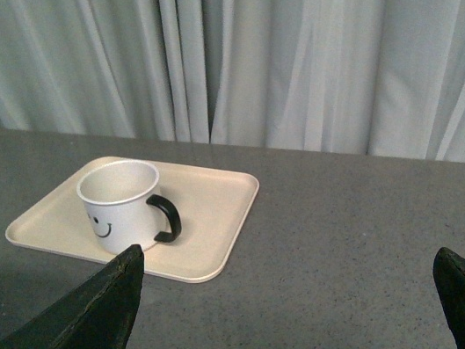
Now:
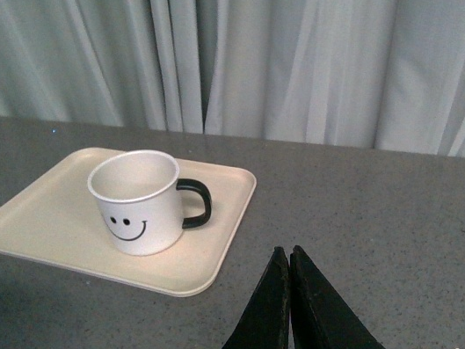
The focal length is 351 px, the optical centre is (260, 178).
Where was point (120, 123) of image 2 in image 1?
[133, 135]
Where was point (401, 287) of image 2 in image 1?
[389, 274]
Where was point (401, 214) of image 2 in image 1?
[391, 212]
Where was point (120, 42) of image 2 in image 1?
[134, 61]
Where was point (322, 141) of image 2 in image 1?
[319, 149]
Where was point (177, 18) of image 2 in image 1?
[186, 39]
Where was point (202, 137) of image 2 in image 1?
[208, 146]
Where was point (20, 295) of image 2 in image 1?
[51, 283]
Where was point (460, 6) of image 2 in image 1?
[437, 26]
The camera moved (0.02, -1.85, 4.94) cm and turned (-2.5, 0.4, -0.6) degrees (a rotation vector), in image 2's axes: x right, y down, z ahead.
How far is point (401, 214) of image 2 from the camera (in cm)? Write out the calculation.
Match in image 1: (391, 212)
Lens distortion: small
Without the rotation = (391, 212) rotated by (2.5, -0.4, 0.6) degrees = (388, 198)
Parallax in y = 198 - 214 = -16 px
Pixels from centre = 198 - 178 = 20 px
Depth = (focal length * move down - pixels from centre * move ahead) / parallax = (351 * (-1.85) - 20 * 4.94) / (-16) = (-649.35 - 98.8) / (-16) = -748.15 / (-16) = 46.8 cm
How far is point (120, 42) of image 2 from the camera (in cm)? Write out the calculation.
Match in image 1: (134, 61)
Lens distortion: small
Without the rotation = (134, 61) rotated by (2.5, -0.4, 0.6) degrees = (131, 42)
Parallax in x = 131 - 120 = 11 px
Pixels from centre = 131 - 260 = -129 px
Depth = (focal length * move right - pixels from centre * move ahead) / parallax = (351 * 0.02 - (-129) * 4.94) / 11 = (7.02 - (-637.26)) / 11 = 644.28 / 11 = 58.6 cm
